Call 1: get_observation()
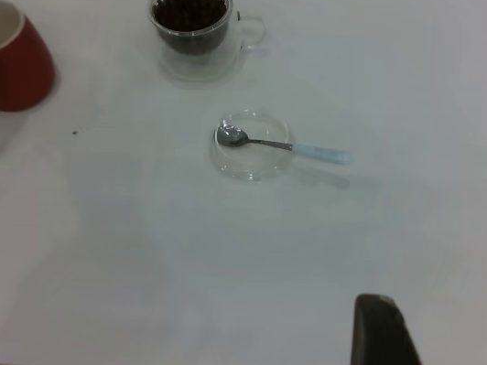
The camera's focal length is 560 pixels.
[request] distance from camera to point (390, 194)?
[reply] I'd estimate 53.3cm.
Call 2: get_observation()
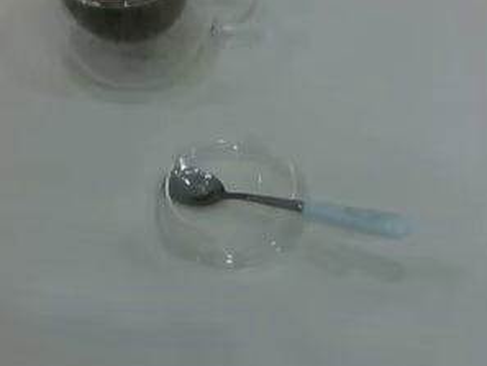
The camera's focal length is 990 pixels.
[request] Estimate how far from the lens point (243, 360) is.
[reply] 51.1cm.
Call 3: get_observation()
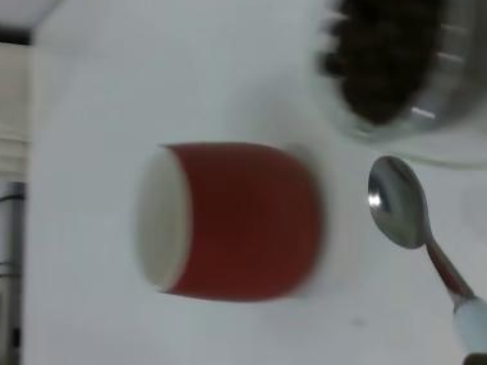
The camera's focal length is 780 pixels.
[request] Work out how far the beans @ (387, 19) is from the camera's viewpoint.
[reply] Maybe 29.2cm.
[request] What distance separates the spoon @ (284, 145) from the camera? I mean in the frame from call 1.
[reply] I'd say 56.6cm.
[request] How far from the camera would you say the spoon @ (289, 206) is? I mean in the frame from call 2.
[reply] 56.8cm.
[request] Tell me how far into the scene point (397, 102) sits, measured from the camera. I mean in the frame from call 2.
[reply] Looks like 61.4cm.
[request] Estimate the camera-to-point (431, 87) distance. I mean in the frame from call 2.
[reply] Close to 62.0cm.
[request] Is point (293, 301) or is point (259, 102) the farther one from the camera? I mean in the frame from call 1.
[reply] Point (259, 102) is the farther one.
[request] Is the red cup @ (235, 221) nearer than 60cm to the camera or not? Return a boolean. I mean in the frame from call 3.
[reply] true
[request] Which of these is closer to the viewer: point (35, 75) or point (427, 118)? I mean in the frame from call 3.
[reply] Point (427, 118) is closest.
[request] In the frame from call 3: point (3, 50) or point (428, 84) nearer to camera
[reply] That would be point (428, 84).
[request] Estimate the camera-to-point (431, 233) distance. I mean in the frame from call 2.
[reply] The camera is 55.7cm from point (431, 233).
